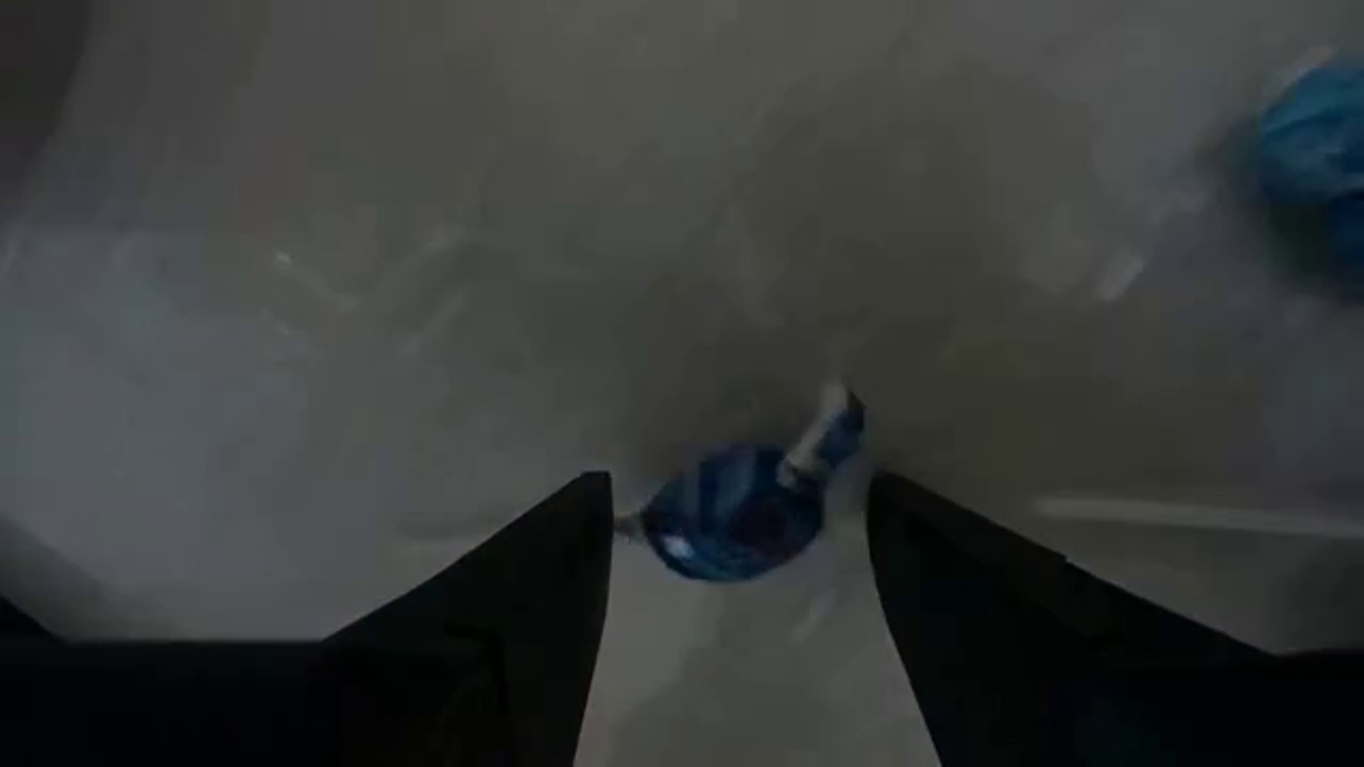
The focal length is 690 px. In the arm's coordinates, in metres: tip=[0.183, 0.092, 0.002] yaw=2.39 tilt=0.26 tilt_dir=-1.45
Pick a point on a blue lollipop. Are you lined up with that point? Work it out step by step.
Blue lollipop: at (734, 512)
Where the gripper would land: (751, 510)
Offset right in the picture ≈ -0.002 m
Offset up in the picture ≈ 0.001 m
Picture right, in the arm's axes = (cos(yaw), sin(yaw)) = (cos(2.39), sin(2.39)) = (-0.731, 0.683)
Picture up, in the arm's axes = (-sin(yaw), cos(yaw)) = (-0.683, -0.731)
Move = offset right × picture right + offset up × picture up = -0.002 × (-0.731, 0.683) + 0.001 × (-0.683, -0.731) = (0.001, -0.002) m
Target = tip + move = (0.183, 0.092) + (0.001, -0.002) = (0.184, 0.090) m
Distance to move = √(0.001² + (-0.002)²) = 0.002 m
Lined up (within 0.02 m)? 0.002 < 0.02, so yes
